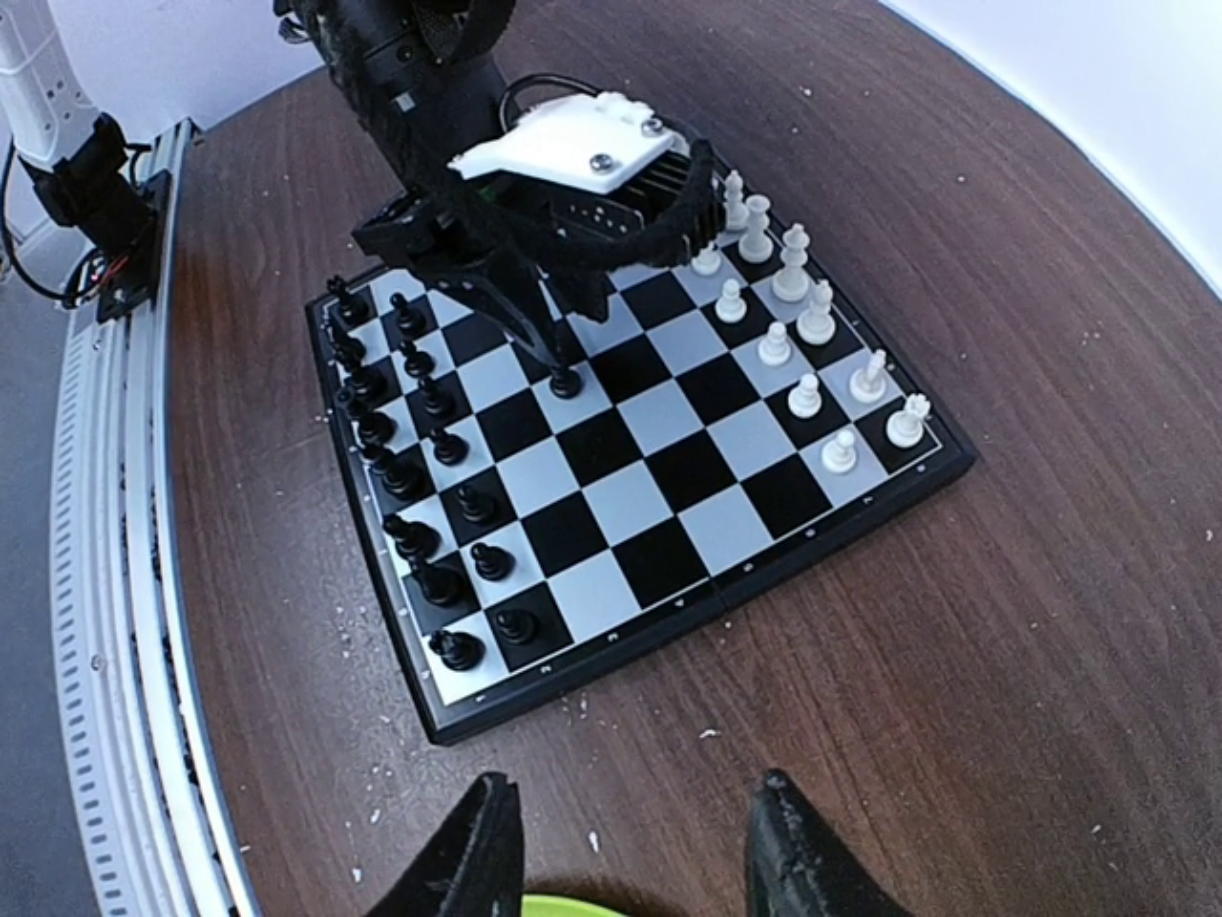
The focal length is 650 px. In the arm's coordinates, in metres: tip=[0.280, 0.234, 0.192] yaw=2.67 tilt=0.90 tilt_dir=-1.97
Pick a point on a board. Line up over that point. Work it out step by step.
Board: pixel (663, 495)
Spot straight below the gripper: (670, 778)
Offset right in the image ≈ 0.001 m
Offset up in the image ≈ 0.123 m
Image right, in the arm's axes = (cos(yaw), sin(yaw)) = (cos(2.67), sin(2.67)) = (-0.891, 0.454)
Image up, in the arm's axes = (-sin(yaw), cos(yaw)) = (-0.454, -0.891)
Move = offset right × image right + offset up × image up = 0.001 × (-0.891, 0.454) + 0.123 × (-0.454, -0.891) = (-0.057, -0.109) m
Target = tip + move = (0.280, 0.234) + (-0.057, -0.109) = (0.223, 0.125) m
Length of the move = √((-0.057)² + (-0.109)²) = 0.123 m
Lined up before the move (within 0.02 m)? 0.123 ≥ 0.02, so no
